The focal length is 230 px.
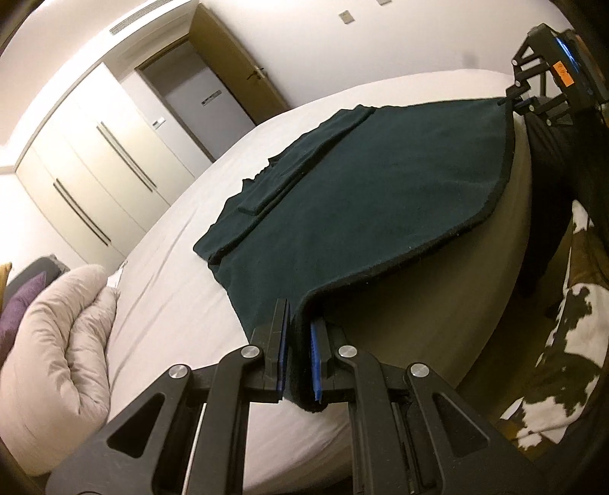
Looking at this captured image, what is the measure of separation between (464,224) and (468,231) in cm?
1.1

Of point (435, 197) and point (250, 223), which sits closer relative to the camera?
point (435, 197)

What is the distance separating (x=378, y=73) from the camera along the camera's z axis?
130.3cm

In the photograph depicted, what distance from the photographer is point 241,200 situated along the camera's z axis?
0.55 meters

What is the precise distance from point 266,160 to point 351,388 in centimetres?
73.5

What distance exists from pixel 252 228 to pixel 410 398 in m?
0.39

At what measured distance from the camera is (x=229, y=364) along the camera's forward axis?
7.4cm

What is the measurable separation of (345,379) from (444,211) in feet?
0.64

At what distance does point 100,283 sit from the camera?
65.9 cm

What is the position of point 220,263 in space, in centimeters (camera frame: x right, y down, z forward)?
(-14.4, 2.5, 41.1)

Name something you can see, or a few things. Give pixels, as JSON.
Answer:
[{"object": "brown door", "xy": [243, 64]}, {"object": "puffy beige duvet", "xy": [64, 335]}, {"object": "brown-and-white cowhide rug", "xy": [571, 342]}, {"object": "purple cushion", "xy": [19, 304]}, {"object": "dark green garment", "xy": [361, 213]}, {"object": "wide bed", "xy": [182, 304]}]

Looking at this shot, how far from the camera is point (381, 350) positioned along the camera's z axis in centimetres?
16.6

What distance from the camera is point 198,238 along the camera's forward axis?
62.4 cm

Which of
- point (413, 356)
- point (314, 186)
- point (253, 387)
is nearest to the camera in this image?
point (253, 387)

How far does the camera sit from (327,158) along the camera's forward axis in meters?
0.45

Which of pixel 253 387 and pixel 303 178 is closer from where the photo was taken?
pixel 253 387

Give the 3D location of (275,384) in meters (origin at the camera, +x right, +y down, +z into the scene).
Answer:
(-0.008, 0.046, 0.070)

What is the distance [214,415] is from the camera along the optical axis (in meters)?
0.05
